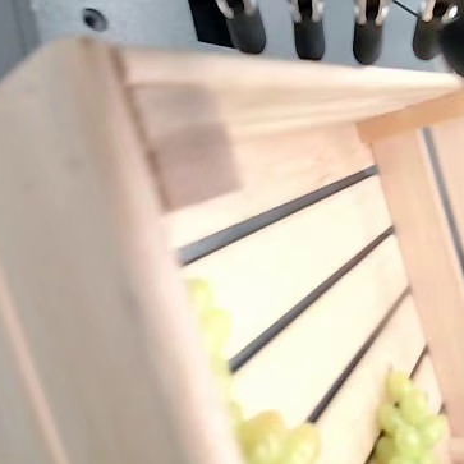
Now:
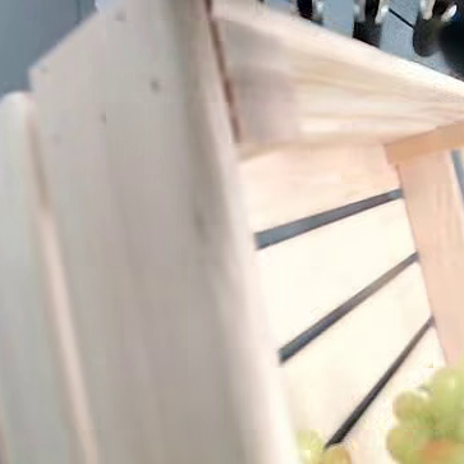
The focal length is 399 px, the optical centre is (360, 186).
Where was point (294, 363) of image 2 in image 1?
[275, 346]
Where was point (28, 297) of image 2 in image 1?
out of view
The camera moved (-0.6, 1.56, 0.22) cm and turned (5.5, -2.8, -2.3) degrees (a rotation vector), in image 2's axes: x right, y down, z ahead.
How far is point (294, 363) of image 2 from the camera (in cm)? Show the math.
Match in image 1: (275, 346)
Lens distortion: small
Without the rotation = (275, 346) rotated by (-5.5, 2.8, 2.3) degrees = (285, 387)
Parallax in y = 387 − 363 = 24 px
Pixels from centre = 387 − 186 = 201 px
Depth = (focal length × move down − pixels from centre × move ahead) / parallax = (399 × 1.56 − 201 × 0.22) / 24 = (622.44 − 44.22) / 24 = 578.22 / 24 = 24.1 cm
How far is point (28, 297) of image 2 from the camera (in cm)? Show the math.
Match in image 1: out of view, so can't triangulate
Depth by eye ≈ 9.2 cm
